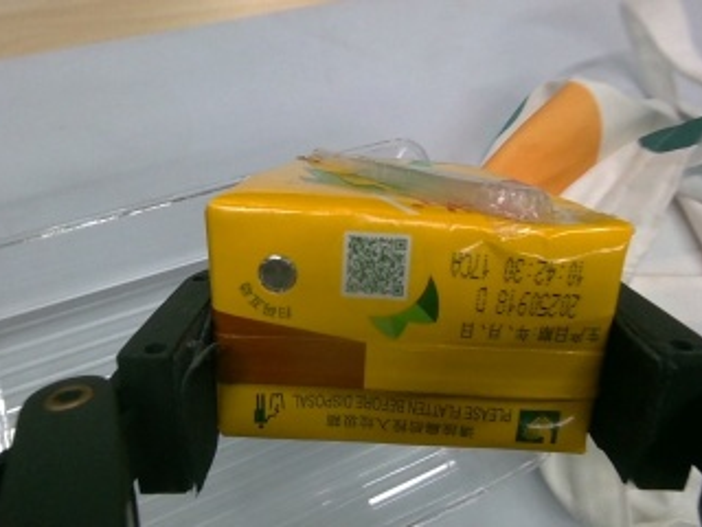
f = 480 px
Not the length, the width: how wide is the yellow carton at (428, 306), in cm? 4.1 centimeters wide.
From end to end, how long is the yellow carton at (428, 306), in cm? About 6.4 centimeters, I think.
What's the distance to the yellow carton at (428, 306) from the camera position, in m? Depth: 0.075 meters.
